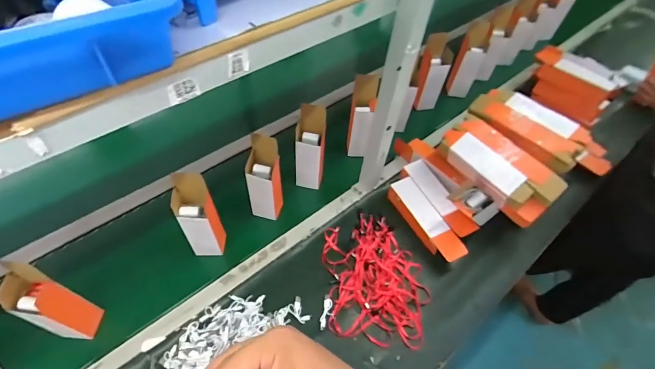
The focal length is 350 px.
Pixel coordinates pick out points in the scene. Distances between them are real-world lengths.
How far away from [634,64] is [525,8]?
0.52m

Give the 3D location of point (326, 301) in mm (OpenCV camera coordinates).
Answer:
(-3, 260, 776)

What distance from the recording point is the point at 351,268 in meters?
0.82

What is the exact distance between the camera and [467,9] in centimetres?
165.9

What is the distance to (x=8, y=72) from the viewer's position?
28.4 centimetres

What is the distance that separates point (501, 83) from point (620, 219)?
2.019 ft

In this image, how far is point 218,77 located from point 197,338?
1.784 ft

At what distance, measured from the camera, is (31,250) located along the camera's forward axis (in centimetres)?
79.0

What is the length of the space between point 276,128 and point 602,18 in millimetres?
1676

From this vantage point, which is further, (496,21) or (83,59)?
(496,21)

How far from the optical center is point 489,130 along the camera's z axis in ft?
2.83

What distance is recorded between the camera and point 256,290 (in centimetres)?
78.1

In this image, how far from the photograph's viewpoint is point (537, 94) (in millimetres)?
1184

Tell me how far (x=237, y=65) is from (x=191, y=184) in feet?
1.13

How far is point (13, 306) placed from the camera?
581 mm

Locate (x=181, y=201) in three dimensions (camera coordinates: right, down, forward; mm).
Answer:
(-302, 34, 718)

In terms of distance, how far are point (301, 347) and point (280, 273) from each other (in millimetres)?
542

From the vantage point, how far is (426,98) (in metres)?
1.14

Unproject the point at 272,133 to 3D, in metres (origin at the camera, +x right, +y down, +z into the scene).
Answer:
(-0.164, -0.151, 1.032)

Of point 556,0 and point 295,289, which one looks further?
point 556,0

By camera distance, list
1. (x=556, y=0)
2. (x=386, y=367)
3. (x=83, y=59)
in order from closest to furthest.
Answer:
1. (x=83, y=59)
2. (x=386, y=367)
3. (x=556, y=0)

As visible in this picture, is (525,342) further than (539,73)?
Yes

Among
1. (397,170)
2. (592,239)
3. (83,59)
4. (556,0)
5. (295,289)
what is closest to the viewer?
(83,59)
